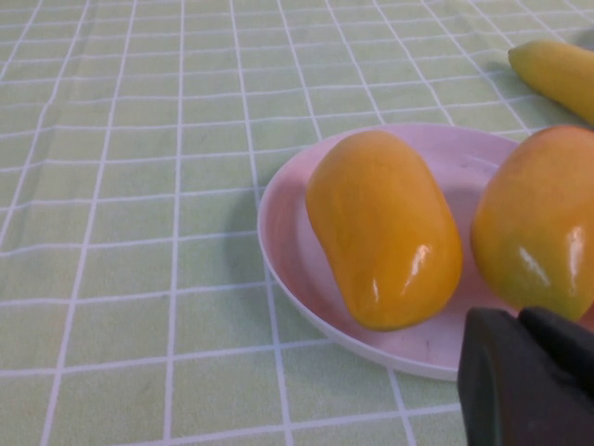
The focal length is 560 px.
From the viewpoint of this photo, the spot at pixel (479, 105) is 0.420 meters away.
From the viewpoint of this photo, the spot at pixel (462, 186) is 0.344 meters away.
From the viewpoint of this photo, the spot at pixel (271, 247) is 0.286 meters away.
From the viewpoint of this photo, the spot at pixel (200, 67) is 0.473 meters away.
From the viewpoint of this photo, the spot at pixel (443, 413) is 0.233 meters away.
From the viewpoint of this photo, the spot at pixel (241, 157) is 0.372 meters away.
